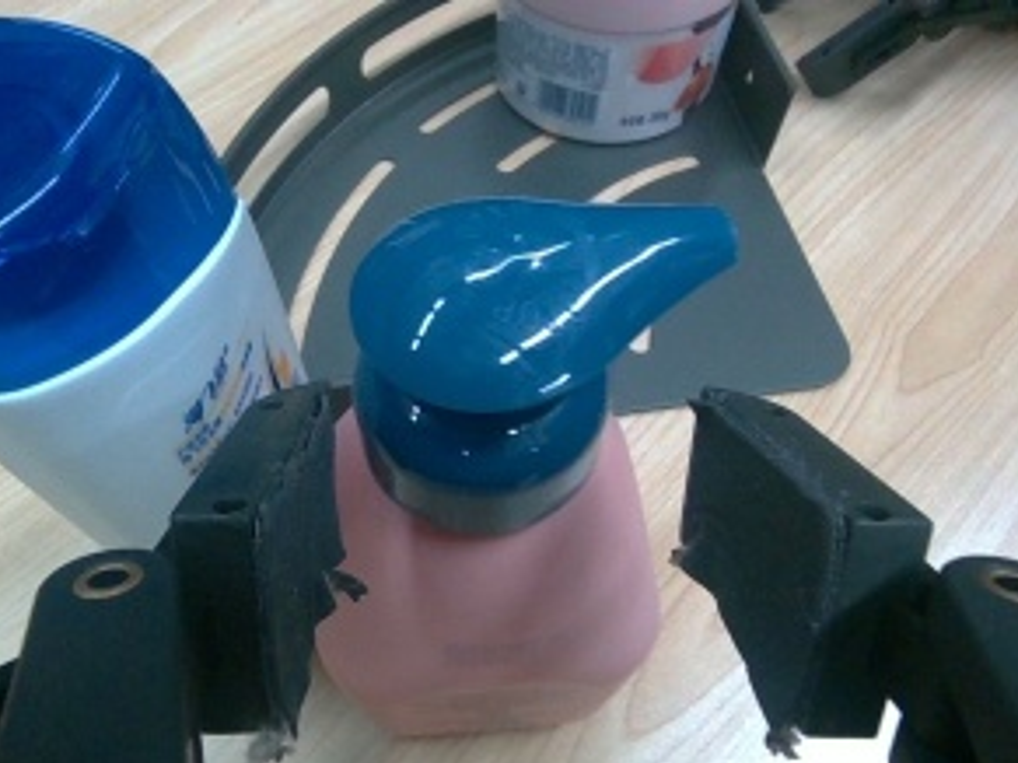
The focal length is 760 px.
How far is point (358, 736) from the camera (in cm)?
20.4
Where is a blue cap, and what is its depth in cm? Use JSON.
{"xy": [71, 316], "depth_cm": 8.7}
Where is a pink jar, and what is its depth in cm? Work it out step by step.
Pixel: (610, 61)
Opposite edges: (498, 71), (715, 71)
Size in pixels = 715 - 498 = 217 px
Real size ≈ 8.5 cm
Depth = focal length · real size / size in pixels = 760 · 8.5 / 217 = 29.8 cm
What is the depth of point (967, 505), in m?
0.232
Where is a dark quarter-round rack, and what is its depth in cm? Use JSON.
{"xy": [732, 306], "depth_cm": 27.0}
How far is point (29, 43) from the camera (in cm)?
8.8
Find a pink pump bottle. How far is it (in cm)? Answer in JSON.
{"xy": [491, 586], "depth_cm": 12.2}
